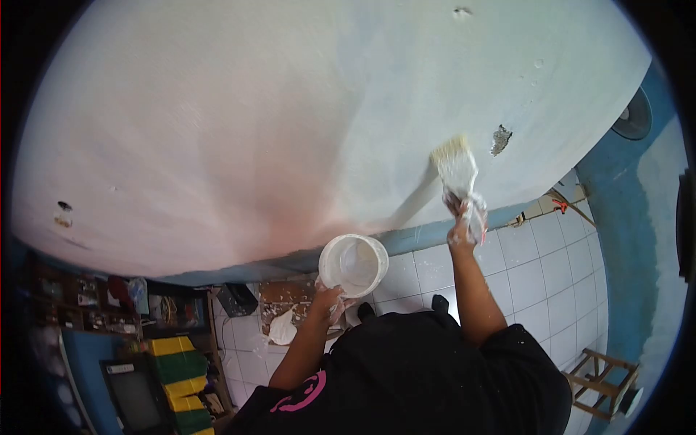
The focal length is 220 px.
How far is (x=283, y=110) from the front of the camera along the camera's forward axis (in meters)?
0.225

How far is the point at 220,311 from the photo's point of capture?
160.3cm

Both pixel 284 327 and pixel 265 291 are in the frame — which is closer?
pixel 284 327

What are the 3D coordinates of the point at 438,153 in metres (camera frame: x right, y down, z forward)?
(0.151, -0.128, 0.359)

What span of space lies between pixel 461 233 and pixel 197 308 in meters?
1.915

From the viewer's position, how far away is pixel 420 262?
132.3cm

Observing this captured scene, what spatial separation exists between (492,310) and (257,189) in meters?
0.489

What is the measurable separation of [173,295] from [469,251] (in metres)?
1.841

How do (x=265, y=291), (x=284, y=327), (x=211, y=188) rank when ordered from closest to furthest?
(x=211, y=188)
(x=284, y=327)
(x=265, y=291)

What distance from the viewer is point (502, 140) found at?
346 millimetres

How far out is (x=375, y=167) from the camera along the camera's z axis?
387mm

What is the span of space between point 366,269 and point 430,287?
0.780 meters

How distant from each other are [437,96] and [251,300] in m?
1.634

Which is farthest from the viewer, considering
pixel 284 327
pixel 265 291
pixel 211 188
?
pixel 265 291

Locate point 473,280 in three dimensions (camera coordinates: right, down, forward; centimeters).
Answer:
(22.0, 10.1, 35.9)

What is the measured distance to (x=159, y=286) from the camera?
1124mm

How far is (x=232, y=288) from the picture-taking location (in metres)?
1.373

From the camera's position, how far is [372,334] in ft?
4.019

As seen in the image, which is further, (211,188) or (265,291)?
(265,291)

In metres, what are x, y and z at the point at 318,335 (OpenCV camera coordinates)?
(-0.071, 0.225, 0.413)

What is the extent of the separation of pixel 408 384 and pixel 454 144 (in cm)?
160.6

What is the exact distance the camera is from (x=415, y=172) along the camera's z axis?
1.396 ft
